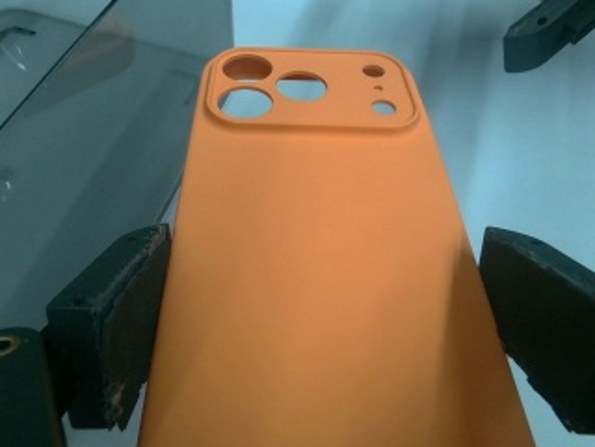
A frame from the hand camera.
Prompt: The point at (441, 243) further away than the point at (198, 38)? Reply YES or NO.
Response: NO

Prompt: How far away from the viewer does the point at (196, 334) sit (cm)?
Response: 7.6

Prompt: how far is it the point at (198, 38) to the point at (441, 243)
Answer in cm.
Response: 13.9

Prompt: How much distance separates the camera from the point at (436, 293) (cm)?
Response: 8.3

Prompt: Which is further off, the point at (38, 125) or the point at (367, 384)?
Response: point at (38, 125)

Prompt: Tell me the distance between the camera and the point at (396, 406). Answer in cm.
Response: 7.0

